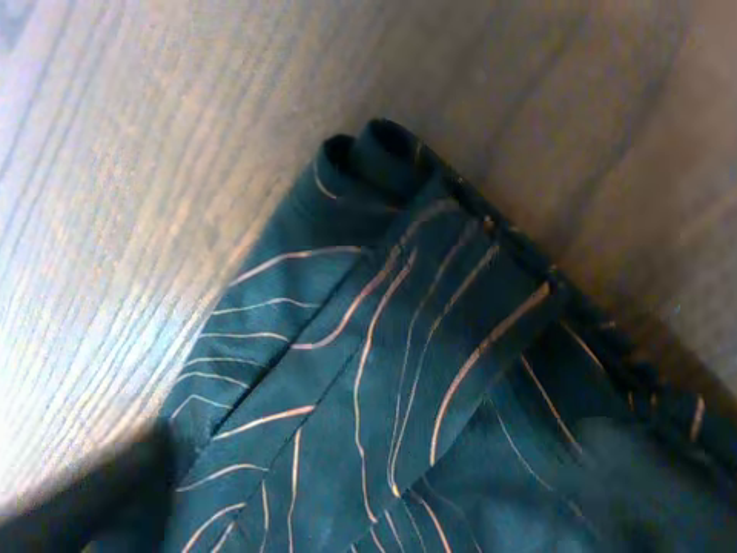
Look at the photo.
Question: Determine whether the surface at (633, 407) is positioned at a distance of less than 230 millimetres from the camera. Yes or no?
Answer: yes

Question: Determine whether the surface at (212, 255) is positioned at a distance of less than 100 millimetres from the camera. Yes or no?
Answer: no

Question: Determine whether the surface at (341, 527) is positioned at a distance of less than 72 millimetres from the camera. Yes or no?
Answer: no

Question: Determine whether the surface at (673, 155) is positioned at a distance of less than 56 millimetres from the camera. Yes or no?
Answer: no

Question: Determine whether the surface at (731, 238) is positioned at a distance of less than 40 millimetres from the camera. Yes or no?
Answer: no

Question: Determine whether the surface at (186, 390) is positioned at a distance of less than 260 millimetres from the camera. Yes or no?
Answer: yes

